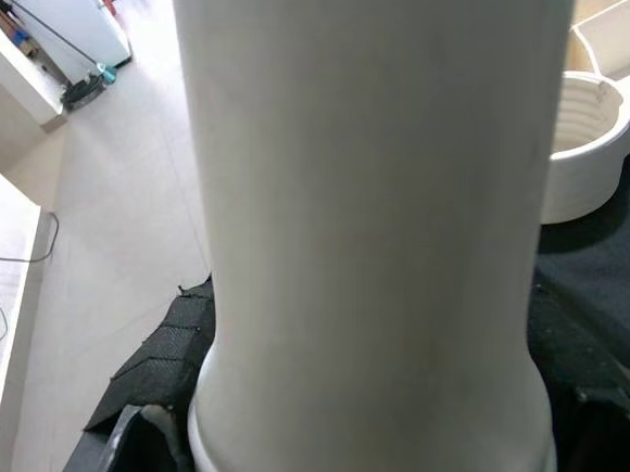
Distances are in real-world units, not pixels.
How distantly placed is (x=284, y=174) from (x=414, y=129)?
1.5cm

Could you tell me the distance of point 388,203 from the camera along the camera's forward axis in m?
0.049

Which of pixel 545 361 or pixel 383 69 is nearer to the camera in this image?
pixel 383 69

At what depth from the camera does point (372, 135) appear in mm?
47

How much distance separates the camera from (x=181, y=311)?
0.079 metres

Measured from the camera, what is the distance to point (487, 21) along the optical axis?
0.145 ft

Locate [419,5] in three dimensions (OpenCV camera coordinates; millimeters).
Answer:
(10, -22, 43)

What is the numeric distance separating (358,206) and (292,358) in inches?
0.89

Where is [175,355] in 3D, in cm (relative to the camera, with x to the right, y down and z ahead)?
(-2.1, 1.8, 6.8)

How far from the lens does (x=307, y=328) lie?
0.056 metres

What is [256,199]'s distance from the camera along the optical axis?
5.3 cm

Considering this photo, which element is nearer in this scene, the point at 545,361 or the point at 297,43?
the point at 297,43

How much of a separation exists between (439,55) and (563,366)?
0.048m

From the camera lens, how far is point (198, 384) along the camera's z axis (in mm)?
64

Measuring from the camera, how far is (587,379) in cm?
6.2

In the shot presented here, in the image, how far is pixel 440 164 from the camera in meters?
0.048

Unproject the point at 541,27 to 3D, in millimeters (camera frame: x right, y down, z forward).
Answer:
(23, -22, 46)

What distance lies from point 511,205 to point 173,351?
52mm

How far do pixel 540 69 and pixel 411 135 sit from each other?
0.016 meters
